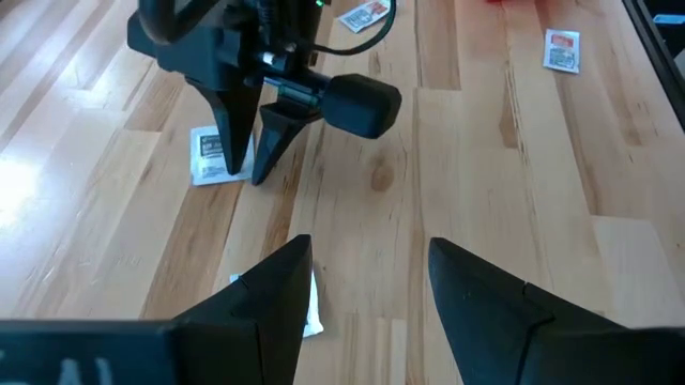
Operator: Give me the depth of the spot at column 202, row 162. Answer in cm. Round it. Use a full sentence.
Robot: The spot at column 202, row 162 sits 29 centimetres from the camera.
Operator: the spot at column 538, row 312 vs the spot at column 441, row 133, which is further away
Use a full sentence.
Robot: From the camera's viewpoint, the farther of the spot at column 538, row 312 and the spot at column 441, row 133 is the spot at column 441, row 133.
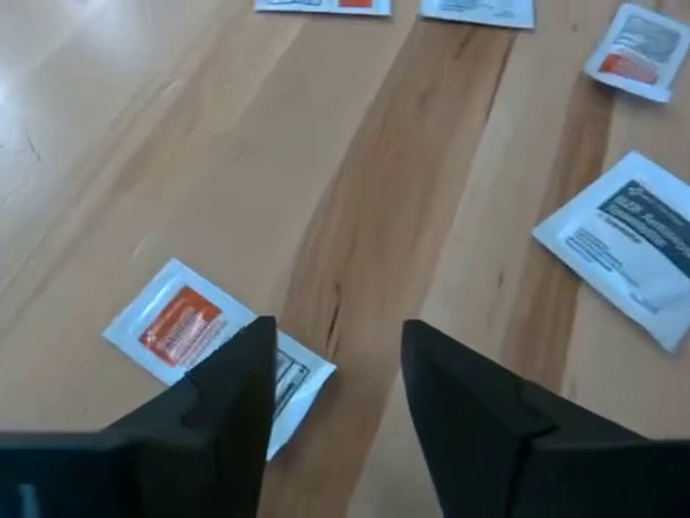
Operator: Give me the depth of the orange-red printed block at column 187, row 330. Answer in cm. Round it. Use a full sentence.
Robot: The orange-red printed block at column 187, row 330 sits 14 centimetres from the camera.
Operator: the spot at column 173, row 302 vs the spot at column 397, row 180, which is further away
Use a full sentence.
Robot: From the camera's viewpoint, the farther of the spot at column 173, row 302 and the spot at column 397, row 180 is the spot at column 397, row 180.
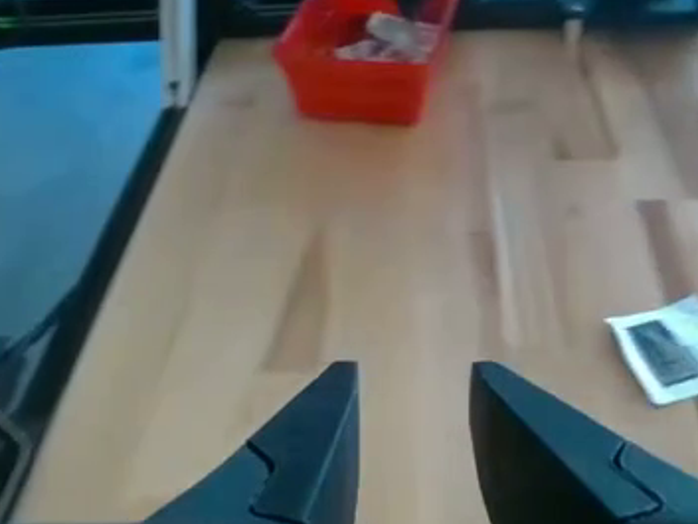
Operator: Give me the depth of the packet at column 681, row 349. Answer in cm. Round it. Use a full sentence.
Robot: The packet at column 681, row 349 sits 32 centimetres from the camera.
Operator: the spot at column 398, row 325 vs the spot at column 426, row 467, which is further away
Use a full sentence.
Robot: From the camera's viewpoint, the farther of the spot at column 398, row 325 and the spot at column 426, row 467 is the spot at column 398, row 325.
